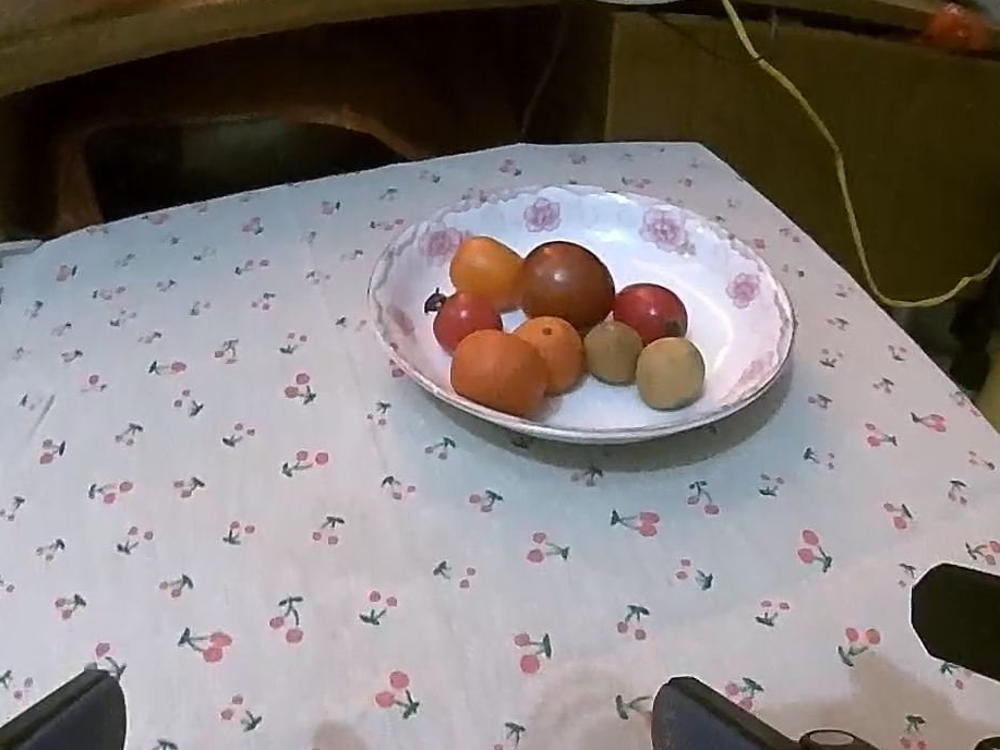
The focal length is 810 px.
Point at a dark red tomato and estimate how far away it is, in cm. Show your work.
Pixel: (567, 282)
Edge pixels: (520, 268), (612, 301)
Apparent span = sqrt((612 - 520)^2 + (301 - 268)^2) = 98 px
Actual span: about 4.1 cm
Depth = focal length * actual span / apparent span = 810 * 4.1 / 98 = 33.9 cm
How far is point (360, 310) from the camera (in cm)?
37.7
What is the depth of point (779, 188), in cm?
51.1
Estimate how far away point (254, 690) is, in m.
0.247
